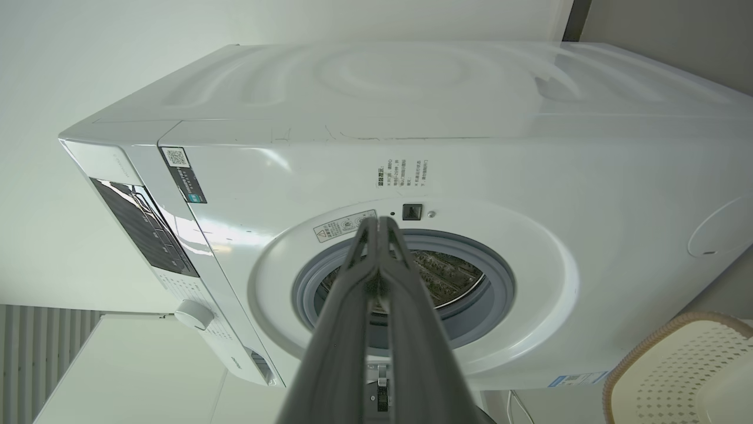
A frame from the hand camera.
The warning sticker at (401, 172) length? Report lengths in millimetres. A rough figure will do.
49
distance from camera to the warning sticker at (401, 172)? Report lengths in millimetres. A rough figure will do.
279
width of the warning sticker at (401, 172)? Report lengths in millimetres. A rough figure will do.
31
